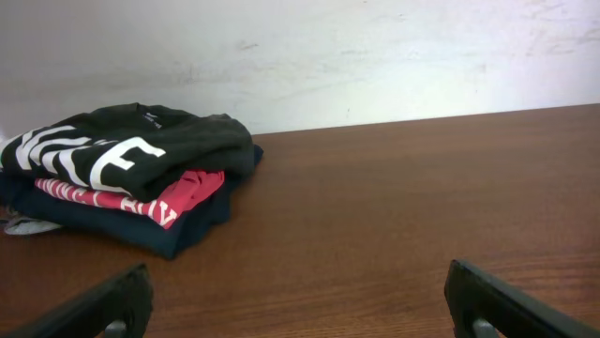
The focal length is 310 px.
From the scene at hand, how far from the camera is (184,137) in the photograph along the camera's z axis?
37.7 cm

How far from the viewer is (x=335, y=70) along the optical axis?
58.1 cm

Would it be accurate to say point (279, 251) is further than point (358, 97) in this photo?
No

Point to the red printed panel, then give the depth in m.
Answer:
(191,191), 0.356 m

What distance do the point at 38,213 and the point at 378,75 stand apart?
572 millimetres

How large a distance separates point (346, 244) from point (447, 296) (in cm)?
25.4

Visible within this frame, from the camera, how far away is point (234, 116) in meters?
0.610

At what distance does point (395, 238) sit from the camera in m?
0.349

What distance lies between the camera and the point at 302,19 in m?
0.533

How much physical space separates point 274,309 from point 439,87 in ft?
1.768

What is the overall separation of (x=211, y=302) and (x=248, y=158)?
0.691 feet

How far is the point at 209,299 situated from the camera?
29.3 centimetres

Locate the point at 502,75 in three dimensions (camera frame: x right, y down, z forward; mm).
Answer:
(407, -191, 611)

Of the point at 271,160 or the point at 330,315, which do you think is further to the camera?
the point at 271,160

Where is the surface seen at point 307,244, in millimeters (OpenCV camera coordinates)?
(7, 85, 349)

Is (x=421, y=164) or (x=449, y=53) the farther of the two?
(x=449, y=53)

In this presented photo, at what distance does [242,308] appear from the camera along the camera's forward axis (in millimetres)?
283

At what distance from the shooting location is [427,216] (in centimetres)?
37.7
